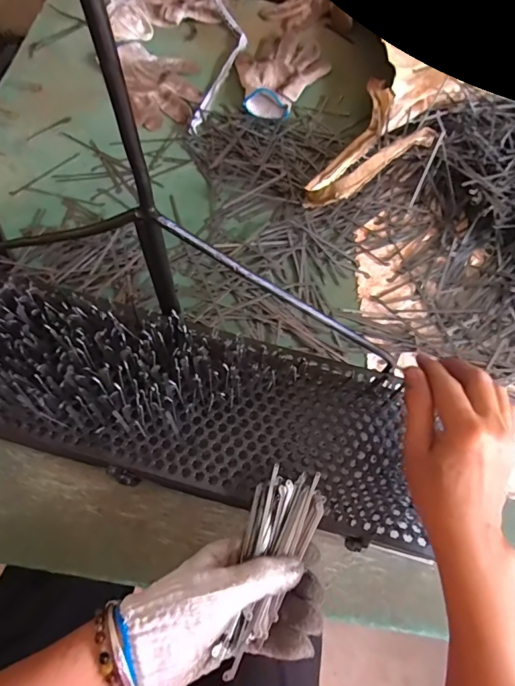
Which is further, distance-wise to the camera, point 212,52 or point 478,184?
point 212,52

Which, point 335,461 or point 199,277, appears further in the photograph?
point 199,277

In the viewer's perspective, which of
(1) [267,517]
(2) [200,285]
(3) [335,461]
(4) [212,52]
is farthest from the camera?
(4) [212,52]

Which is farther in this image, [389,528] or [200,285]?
[200,285]

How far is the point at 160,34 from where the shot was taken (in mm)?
711

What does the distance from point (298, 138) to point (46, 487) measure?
0.559m

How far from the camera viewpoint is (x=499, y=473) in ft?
0.910

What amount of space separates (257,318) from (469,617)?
34.1 centimetres

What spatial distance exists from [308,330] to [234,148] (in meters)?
0.295

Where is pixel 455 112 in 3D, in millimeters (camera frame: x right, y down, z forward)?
(278, -324, 601)

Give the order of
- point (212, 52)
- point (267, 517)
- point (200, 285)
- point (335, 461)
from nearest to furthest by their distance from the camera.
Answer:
point (267, 517) < point (335, 461) < point (200, 285) < point (212, 52)

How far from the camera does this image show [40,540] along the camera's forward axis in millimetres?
408

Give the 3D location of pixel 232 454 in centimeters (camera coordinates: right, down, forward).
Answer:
(-2.1, 9.4, 36.3)

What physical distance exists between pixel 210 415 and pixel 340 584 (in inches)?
8.13

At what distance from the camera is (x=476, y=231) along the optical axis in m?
0.562

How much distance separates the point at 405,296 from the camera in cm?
53.2

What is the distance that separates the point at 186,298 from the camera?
513 millimetres

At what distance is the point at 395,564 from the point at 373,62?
739mm

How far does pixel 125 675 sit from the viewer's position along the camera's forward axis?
0.880ft

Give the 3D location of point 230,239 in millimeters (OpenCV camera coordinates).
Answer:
(-35, -135, 557)

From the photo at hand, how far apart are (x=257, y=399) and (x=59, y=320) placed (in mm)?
183

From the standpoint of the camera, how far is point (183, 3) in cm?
73.0

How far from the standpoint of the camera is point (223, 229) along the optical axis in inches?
22.14
